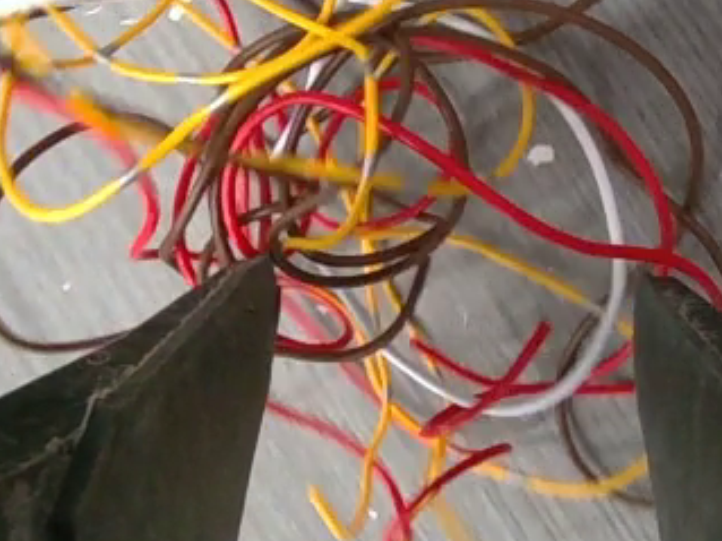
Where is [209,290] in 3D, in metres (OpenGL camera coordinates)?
(-0.020, -0.002, -0.134)

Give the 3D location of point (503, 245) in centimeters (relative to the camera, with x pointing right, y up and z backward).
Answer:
(2.6, 0.5, -17.3)

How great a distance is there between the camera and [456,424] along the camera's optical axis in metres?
0.19

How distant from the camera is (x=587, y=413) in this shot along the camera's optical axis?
0.18 m

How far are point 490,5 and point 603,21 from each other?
0.02 meters

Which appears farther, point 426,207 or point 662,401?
point 426,207

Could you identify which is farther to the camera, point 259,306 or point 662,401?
point 259,306

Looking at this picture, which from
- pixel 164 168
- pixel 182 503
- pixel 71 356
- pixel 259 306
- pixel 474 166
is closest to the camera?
pixel 182 503

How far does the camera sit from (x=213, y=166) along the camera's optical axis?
17.0 centimetres

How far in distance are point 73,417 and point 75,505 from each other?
0.01 meters

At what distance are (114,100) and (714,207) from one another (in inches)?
5.09

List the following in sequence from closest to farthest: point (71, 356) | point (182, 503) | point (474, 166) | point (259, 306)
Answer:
point (182, 503) → point (259, 306) → point (474, 166) → point (71, 356)

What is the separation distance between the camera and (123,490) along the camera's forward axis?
0.09 metres

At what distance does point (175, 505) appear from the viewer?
10.4 cm

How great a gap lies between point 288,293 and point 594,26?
0.09 metres

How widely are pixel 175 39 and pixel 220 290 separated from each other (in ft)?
0.27

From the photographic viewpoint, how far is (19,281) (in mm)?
260

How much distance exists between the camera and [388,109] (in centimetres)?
17.2

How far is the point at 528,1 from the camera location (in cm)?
14.8

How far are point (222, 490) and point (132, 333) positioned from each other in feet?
0.07

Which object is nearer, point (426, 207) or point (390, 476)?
point (426, 207)

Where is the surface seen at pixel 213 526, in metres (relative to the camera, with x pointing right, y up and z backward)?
(-0.017, -0.030, -0.120)

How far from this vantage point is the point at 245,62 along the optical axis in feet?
0.58
